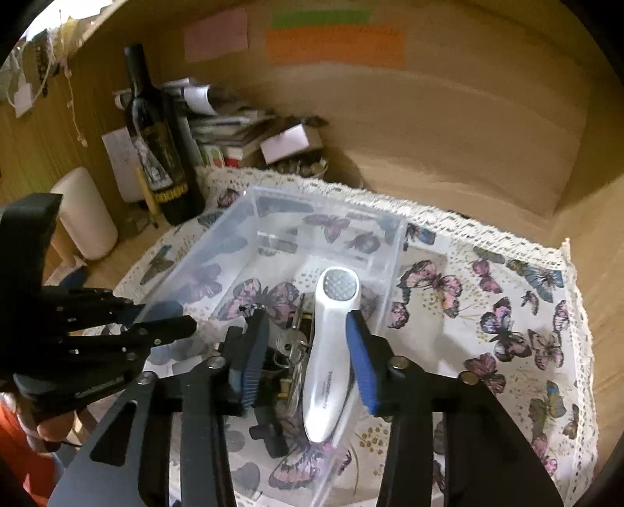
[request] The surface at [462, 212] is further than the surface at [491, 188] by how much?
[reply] 5.2 centimetres
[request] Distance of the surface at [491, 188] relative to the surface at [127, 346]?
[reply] 47.6 centimetres
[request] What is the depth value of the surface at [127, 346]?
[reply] 10.8 centimetres
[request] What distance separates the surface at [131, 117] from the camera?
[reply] 21.5 centimetres
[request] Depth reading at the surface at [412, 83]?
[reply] 24.4 centimetres
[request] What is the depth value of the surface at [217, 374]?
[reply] 7.2 centimetres
